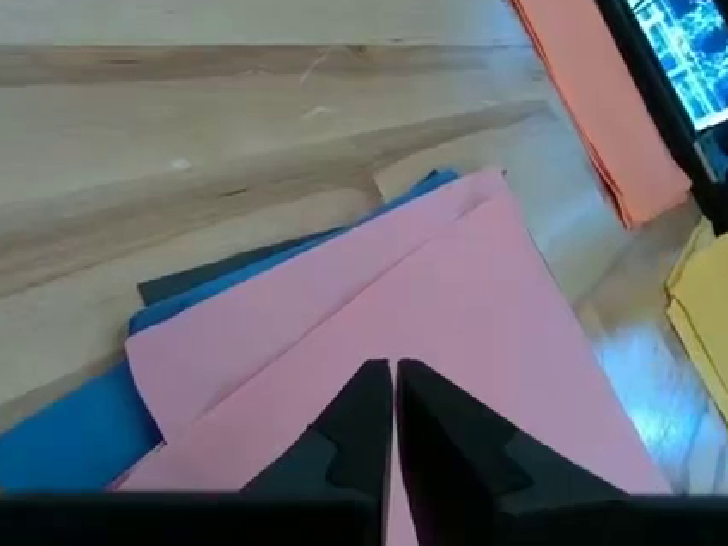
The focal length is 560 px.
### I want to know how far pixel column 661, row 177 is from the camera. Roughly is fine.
59cm

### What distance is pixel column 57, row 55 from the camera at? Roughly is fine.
16cm

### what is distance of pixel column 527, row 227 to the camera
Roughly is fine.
33cm

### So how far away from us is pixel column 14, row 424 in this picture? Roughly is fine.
12cm

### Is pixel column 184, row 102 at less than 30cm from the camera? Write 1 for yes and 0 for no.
1

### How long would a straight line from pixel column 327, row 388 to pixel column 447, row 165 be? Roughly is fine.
16cm

